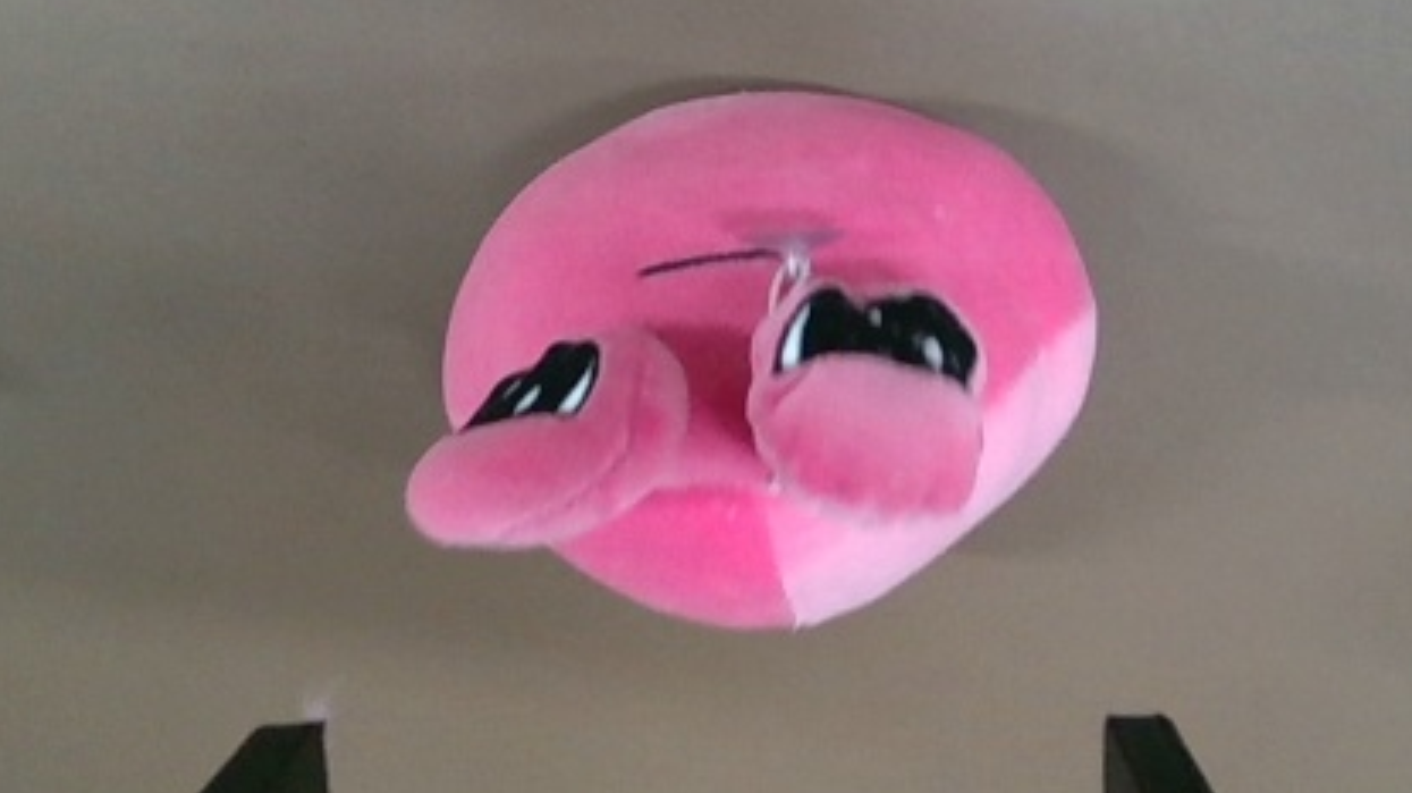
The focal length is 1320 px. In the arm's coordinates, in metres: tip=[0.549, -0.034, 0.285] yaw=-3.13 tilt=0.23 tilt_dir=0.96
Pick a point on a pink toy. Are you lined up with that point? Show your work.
Pink toy: pixel (770, 342)
Where the gripper would land: (813, 415)
Offset right in the picture ≈ -0.011 m
Offset up in the picture ≈ 0.008 m
Picture right, in the arm's axes = (cos(yaw), sin(yaw)) = (cos(-3.13), sin(-3.13)) = (-1.000, -0.012)
Picture up, in the arm's axes = (-sin(yaw), cos(yaw)) = (0.012, -1.000)
Move = offset right × picture right + offset up × picture up = -0.011 × (-1.000, -0.012) + 0.008 × (0.012, -1.000) = (0.011, -0.008) m
Goal = tip + move = (0.549, -0.034) + (0.011, -0.008) = (0.560, -0.042) m
Distance to move = √(0.011² + (-0.008)²) = 0.014 m
Lined up (within 0.02 m)? 0.014 < 0.02, so yes
